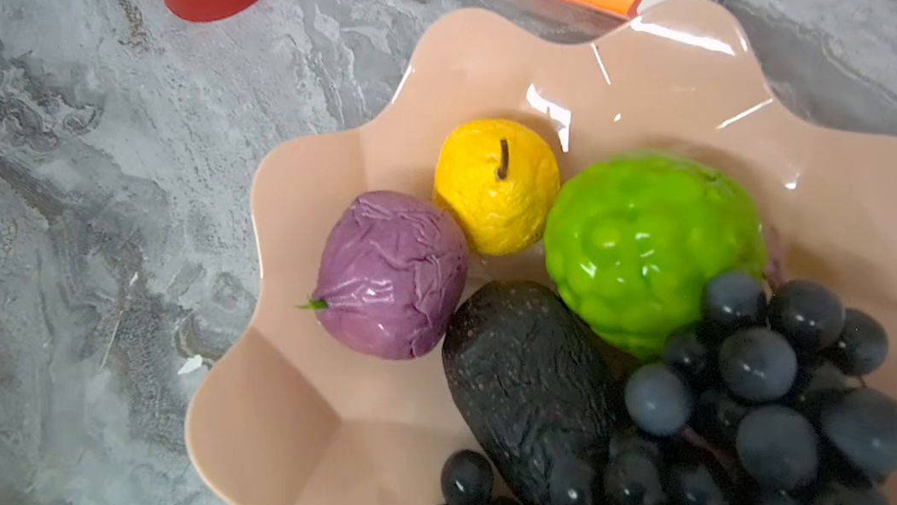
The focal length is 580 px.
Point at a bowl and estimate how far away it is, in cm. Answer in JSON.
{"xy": [323, 430], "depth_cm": 22.1}
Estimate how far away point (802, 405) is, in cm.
15.0
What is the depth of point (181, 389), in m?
0.28
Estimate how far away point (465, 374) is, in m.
0.20
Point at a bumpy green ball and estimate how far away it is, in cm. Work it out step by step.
Pixel: (654, 222)
Opposite edges: (566, 303), (729, 178)
Apparent span = √((729 − 566)² + (303 − 178)²) = 205 px
Physical span ≈ 6.5 cm
Depth = focal length × physical span ÷ apparent span = 580 × 6.5 ÷ 205 = 18.4 cm
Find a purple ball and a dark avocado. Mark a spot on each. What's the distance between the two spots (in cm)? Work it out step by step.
Purple ball: at (396, 247), depth ≈ 19.4 cm
Dark avocado: at (528, 376), depth ≈ 18.7 cm
Gap in the image plane ≈ 5.8 cm
Depth gap = 19.4 − 18.7 = 0.7 cm
Distance = √(gap in the image plane² + depth gap²) = √(5.8² + 0.7²) = 5.8 cm
